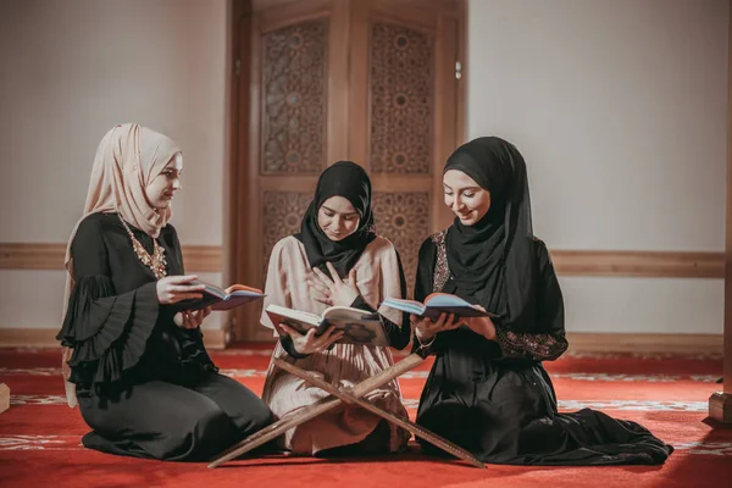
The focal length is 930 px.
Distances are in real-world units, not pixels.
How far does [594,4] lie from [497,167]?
402 centimetres

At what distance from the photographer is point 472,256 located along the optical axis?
312 cm

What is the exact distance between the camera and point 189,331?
325cm

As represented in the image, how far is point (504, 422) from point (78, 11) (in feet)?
16.1

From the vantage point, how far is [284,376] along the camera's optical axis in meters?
3.19

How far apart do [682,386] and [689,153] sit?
214 cm

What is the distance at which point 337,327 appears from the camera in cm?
279

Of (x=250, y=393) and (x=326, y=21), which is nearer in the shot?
(x=250, y=393)

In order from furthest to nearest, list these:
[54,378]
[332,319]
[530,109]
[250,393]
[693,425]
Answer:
[530,109], [54,378], [693,425], [250,393], [332,319]

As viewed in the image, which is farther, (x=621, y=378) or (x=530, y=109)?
(x=530, y=109)

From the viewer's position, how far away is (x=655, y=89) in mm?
6605

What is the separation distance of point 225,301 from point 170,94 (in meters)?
3.94

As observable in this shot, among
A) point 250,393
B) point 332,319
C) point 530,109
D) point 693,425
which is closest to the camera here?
point 332,319

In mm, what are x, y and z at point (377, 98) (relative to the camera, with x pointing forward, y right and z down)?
(7004, 87, -1098)

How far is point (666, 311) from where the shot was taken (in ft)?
21.6

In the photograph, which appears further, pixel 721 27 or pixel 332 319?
pixel 721 27

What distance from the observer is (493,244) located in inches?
122

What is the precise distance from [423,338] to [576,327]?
385 centimetres

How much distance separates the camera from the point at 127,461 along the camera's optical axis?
2.97 meters

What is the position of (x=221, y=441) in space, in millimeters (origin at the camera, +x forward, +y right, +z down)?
(3002, -467, 636)

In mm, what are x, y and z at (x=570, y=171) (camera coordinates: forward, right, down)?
(6559, 1441, -512)

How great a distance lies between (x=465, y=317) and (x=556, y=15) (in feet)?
14.1

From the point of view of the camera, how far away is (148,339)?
10.1 ft
